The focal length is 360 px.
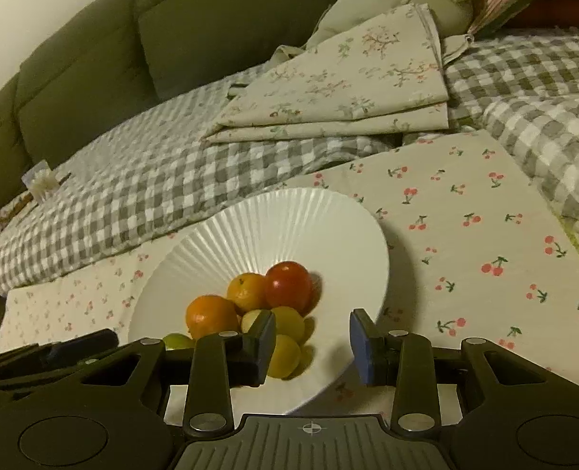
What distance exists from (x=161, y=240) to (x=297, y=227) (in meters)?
0.201

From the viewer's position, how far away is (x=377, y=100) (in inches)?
14.07

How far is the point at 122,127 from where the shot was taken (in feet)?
2.677

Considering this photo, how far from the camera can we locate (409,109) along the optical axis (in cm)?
34.0

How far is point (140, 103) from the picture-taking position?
34.44 inches

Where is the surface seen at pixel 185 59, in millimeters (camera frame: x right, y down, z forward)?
(-269, -440, 796)

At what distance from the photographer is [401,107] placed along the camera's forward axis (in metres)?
0.339

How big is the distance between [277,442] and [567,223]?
0.759ft

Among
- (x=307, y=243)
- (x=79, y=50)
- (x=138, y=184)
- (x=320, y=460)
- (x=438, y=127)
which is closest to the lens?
(x=320, y=460)

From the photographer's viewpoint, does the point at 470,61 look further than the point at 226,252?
Yes

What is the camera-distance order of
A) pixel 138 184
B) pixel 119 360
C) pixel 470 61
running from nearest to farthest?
pixel 119 360 → pixel 470 61 → pixel 138 184

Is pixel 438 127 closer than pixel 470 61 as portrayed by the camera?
Yes

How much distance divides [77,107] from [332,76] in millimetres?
845

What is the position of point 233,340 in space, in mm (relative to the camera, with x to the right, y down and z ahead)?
(-16, 29, 96)

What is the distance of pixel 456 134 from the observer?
30.4cm

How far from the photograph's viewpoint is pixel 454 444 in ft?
0.156

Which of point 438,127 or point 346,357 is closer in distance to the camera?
point 346,357

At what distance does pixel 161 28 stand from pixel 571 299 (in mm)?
995

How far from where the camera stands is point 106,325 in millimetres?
348

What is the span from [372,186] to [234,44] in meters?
0.631

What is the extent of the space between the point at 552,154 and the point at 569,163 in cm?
1.8

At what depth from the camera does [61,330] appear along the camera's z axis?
1.263ft

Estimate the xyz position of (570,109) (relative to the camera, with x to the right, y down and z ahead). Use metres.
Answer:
(0.225, -0.103, 0.208)
